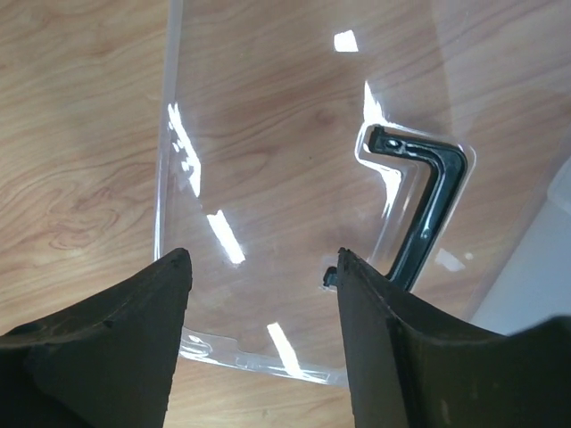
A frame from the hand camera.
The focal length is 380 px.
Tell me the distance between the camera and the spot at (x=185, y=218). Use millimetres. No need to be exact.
194
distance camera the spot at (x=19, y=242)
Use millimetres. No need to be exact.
203
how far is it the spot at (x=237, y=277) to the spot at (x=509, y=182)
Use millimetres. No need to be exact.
144
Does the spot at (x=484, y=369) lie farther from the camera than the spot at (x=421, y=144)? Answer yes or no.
no
